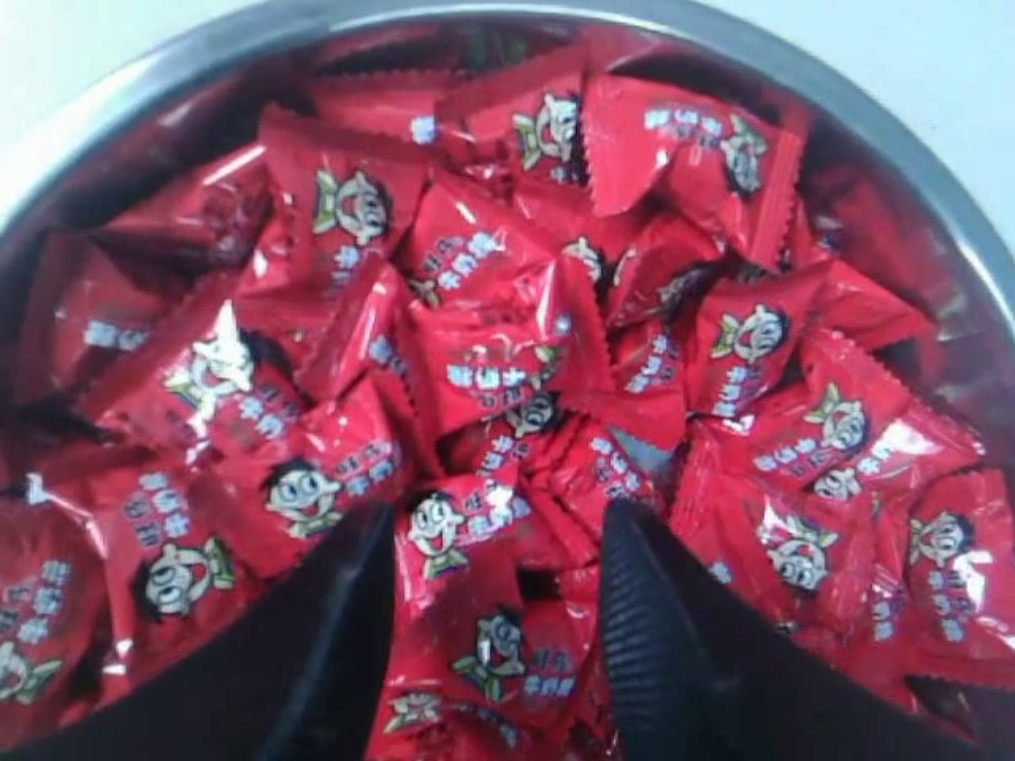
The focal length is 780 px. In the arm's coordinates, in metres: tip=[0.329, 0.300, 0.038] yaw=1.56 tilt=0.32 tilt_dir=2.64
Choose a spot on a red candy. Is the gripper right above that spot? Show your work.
Red candy: at (749, 324)
Spot straight below the gripper: (475, 500)
Error right in the picture: about 0.054 m
Error up in the picture: about 0.036 m
Picture right, in the arm's axes = (cos(yaw), sin(yaw)) = (cos(1.56), sin(1.56)) = (0.011, 1.000)
Picture up, in the arm's axes = (-sin(yaw), cos(yaw)) = (-1.000, 0.011)
Move = error right * picture right + error up * picture up = 0.054 * (0.011, 1.000) + 0.036 * (-1.000, 0.011) = (-0.035, 0.054) m
New position = tip + move = (0.329, 0.300) + (-0.035, 0.054) = (0.294, 0.354) m
Distance to move = sqrt((-0.035)^2 + 0.054^2) = 0.064 m
Lined up (within 0.02 m)? 0.064 >= 0.02, so no
